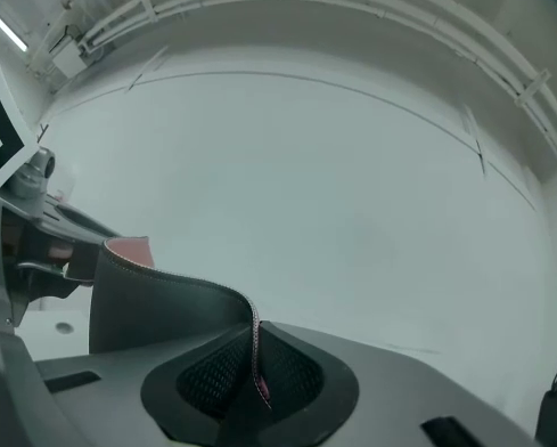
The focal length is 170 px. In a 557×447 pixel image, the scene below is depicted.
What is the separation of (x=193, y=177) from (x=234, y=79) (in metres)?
0.611

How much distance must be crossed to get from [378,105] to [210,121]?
0.767 metres

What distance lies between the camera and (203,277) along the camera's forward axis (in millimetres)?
497

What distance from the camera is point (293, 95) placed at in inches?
27.03

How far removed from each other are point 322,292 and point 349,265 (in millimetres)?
115

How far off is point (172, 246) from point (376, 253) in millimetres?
676

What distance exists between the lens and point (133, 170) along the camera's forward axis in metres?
0.626

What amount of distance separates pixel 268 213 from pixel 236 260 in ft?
0.588

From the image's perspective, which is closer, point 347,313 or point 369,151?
point 347,313

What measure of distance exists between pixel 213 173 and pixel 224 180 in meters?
0.057

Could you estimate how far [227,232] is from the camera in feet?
1.761

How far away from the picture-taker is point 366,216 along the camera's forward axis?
53.6cm

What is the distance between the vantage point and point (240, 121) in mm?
655

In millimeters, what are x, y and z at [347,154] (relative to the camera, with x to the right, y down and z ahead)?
(256, -254, 597)

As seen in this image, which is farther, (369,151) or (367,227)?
(369,151)

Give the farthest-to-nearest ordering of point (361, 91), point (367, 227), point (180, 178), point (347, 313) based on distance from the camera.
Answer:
point (361, 91) → point (180, 178) → point (367, 227) → point (347, 313)

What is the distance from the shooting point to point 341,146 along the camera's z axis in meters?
0.607

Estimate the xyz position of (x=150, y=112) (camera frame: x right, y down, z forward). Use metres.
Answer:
(-0.694, -0.640, 0.725)

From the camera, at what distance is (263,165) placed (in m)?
0.595

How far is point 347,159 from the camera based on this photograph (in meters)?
0.592

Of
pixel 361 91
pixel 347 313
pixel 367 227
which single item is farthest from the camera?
pixel 361 91

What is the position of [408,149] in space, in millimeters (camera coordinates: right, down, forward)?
(535, -305, 600)

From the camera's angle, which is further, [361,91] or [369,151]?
[361,91]
